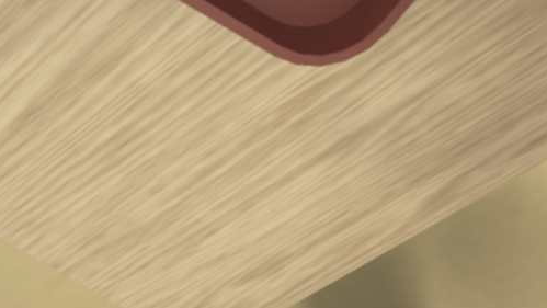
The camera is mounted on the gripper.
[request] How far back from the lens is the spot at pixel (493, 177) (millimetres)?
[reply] 472 millimetres.
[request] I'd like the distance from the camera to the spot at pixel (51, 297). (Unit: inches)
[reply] 64.7 inches.
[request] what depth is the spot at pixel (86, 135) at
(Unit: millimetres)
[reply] 388 millimetres.
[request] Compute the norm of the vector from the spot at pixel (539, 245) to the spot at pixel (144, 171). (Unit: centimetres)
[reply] 173.0 centimetres.
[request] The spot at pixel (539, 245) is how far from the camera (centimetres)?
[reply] 182.0 centimetres.
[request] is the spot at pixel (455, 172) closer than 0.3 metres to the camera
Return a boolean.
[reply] False
